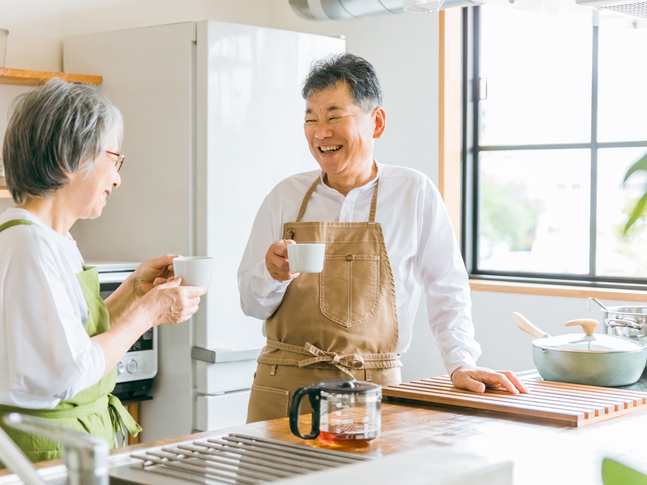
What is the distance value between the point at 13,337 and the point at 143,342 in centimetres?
172

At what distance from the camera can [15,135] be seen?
4.39 ft

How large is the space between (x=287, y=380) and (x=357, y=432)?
646 millimetres

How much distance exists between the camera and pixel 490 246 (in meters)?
3.62

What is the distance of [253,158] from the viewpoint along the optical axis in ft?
9.71

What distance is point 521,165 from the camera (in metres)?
3.53

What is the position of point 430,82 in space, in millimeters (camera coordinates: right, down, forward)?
(515, -768, 3515)

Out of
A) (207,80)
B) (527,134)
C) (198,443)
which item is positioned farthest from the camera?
(527,134)

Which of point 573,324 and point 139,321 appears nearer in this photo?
point 139,321

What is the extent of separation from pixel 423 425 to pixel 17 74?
2.28 meters

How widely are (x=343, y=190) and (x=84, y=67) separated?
5.54ft

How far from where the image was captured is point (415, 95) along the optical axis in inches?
140

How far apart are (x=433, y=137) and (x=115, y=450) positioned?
263cm

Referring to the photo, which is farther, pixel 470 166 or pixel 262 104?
pixel 470 166

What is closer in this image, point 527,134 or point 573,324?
point 573,324

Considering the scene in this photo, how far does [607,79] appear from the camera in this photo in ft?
10.7

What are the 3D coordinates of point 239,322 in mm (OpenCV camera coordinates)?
(-338, 322, 2948)

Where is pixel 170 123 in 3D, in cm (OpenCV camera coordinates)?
(-61, -48, 291)

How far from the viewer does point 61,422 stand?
130cm

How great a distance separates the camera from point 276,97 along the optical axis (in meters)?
3.02

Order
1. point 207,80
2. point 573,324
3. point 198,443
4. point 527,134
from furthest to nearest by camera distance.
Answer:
point 527,134 → point 207,80 → point 573,324 → point 198,443

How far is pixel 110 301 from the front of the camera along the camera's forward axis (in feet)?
5.41

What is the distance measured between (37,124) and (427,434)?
2.98 ft
